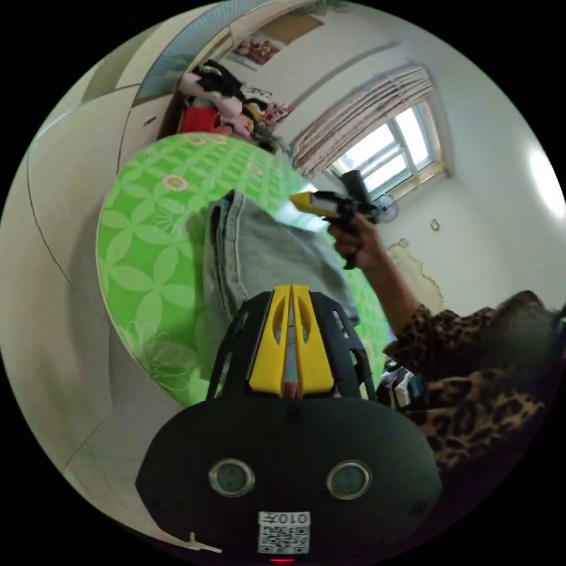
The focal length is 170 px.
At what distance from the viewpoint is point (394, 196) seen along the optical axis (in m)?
2.579

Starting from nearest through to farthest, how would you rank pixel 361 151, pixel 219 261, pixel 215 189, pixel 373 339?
pixel 219 261 → pixel 215 189 → pixel 373 339 → pixel 361 151

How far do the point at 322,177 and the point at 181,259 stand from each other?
266.3cm

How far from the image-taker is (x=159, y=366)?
0.502 ft

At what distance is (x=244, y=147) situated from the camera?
57.5 centimetres

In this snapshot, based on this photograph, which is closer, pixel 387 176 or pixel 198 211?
pixel 198 211

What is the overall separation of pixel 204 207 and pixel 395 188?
12.263ft

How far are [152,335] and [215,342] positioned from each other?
0.082 m

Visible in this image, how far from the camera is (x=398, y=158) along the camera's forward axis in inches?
79.52

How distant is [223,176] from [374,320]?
2.594 ft

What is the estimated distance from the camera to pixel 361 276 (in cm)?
78.0

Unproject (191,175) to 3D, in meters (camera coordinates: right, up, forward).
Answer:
(-0.223, 0.268, 0.305)

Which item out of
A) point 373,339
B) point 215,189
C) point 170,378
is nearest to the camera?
point 170,378

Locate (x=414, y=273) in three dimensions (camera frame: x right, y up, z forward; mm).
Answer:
(2305, 273, 2436)

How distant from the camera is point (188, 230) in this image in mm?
254

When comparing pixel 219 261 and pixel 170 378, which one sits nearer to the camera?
pixel 170 378

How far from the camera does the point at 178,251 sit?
0.748 feet

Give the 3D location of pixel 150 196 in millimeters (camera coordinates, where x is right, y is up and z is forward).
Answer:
(-250, 171, 218)

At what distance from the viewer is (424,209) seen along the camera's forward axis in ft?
7.463

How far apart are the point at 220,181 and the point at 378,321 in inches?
33.21

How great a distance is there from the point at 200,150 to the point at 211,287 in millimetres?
476

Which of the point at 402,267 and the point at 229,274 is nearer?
the point at 229,274

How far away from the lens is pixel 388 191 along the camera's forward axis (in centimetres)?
264.0
